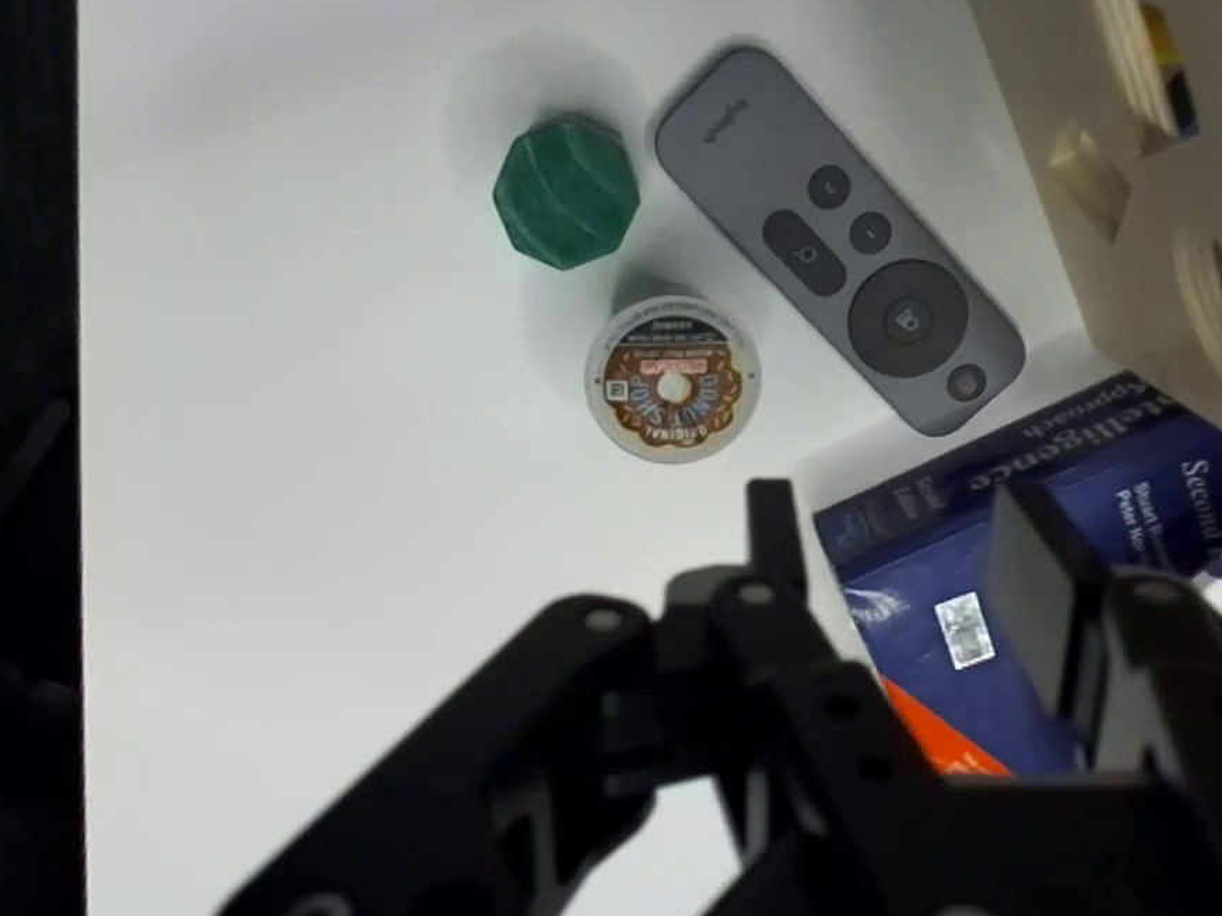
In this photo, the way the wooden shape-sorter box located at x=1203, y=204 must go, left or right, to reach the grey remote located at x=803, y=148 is left.
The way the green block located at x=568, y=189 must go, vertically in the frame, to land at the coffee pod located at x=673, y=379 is down.
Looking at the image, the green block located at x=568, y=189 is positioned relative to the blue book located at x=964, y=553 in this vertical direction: up.
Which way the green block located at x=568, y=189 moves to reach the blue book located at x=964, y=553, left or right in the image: right.
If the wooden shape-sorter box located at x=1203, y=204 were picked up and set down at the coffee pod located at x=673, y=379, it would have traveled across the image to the left.
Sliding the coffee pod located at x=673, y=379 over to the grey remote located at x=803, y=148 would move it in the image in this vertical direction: up.
